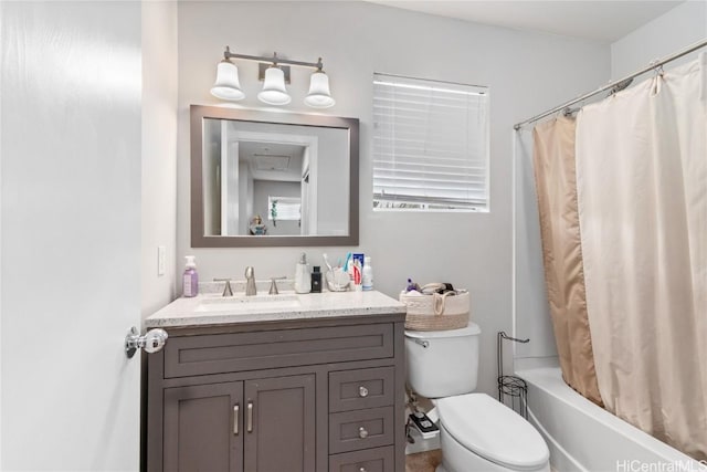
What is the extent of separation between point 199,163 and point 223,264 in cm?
53

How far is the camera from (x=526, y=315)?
2.17 metres

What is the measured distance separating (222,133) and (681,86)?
6.63 feet

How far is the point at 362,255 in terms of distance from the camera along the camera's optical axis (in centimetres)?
187

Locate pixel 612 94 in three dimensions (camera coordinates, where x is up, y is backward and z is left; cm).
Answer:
(68, -163, -124)

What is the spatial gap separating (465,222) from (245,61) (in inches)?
60.8

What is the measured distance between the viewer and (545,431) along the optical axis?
1.87m

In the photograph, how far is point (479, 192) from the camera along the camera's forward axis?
2.18 meters

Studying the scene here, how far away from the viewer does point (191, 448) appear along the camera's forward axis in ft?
4.02

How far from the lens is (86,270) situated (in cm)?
59

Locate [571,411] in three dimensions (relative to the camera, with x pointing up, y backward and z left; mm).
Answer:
(-882, -1708, -1095)

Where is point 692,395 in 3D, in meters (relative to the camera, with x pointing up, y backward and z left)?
(-0.64, -1.36, -1.36)

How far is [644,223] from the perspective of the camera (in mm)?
1479

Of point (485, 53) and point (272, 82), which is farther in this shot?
point (485, 53)

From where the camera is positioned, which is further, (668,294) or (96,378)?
(668,294)

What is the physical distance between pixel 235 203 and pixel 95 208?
119 centimetres

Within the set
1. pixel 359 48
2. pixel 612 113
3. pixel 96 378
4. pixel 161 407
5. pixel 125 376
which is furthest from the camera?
pixel 359 48

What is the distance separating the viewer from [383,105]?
2031 millimetres

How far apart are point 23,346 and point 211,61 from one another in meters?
1.70

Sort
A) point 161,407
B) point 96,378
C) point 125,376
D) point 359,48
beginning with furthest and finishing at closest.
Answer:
point 359,48
point 161,407
point 125,376
point 96,378

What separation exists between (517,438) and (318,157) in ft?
5.26

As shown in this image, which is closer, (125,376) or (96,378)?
(96,378)

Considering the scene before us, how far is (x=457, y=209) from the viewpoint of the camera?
2.14 metres
